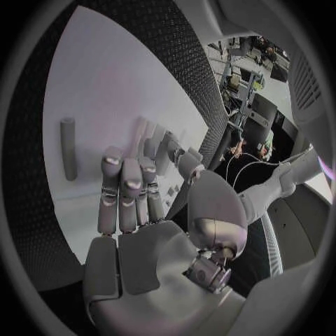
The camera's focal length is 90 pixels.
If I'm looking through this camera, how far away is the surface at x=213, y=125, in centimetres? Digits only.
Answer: 37.5
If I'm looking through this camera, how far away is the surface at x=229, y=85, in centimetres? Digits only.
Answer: 88.5
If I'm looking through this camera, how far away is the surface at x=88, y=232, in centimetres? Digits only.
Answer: 13.4
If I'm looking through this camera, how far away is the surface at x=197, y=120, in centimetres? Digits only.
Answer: 24.5
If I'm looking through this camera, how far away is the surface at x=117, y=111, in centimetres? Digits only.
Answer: 9.4
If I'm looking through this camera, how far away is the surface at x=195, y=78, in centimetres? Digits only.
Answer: 16.0
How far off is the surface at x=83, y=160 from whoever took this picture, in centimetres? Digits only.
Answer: 8.8
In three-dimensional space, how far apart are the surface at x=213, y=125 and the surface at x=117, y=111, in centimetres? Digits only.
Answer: 40.2
